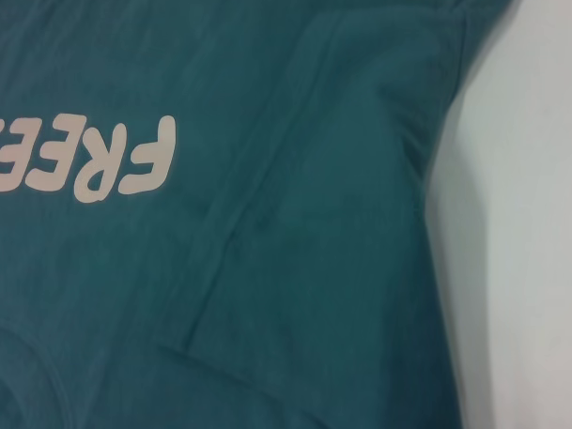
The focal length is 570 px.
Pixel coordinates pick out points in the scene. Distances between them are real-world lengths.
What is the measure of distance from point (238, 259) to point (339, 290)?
5.8 cm

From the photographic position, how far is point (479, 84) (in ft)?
0.859

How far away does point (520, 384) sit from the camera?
0.212 meters

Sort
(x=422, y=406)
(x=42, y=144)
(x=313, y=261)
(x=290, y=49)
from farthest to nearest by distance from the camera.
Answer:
(x=42, y=144), (x=290, y=49), (x=313, y=261), (x=422, y=406)

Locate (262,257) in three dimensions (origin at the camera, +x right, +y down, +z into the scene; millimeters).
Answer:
(-11, 21, 274)

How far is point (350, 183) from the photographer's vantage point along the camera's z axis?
10.38 inches

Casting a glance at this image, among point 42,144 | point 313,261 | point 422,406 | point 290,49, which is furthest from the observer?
point 42,144

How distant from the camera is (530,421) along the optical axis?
0.207 m

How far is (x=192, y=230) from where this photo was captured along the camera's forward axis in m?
0.300

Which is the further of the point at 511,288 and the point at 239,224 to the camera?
the point at 239,224

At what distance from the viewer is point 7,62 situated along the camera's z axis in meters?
0.431

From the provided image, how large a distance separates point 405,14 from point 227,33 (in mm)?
109

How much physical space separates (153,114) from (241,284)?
0.430 ft

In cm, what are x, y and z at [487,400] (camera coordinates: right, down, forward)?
(7.6, 7.0, 21.5)

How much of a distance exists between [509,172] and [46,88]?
0.312 meters

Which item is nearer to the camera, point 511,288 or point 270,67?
point 511,288

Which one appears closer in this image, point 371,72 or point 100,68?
point 371,72

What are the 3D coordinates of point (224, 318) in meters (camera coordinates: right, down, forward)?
(-0.029, 0.050, 0.271)

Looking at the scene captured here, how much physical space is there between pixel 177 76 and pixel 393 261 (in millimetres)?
185

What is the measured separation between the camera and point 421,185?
9.73 inches

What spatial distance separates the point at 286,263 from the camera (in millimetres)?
266

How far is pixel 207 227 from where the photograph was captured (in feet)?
0.972

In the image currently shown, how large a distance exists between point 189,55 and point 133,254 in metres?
0.126
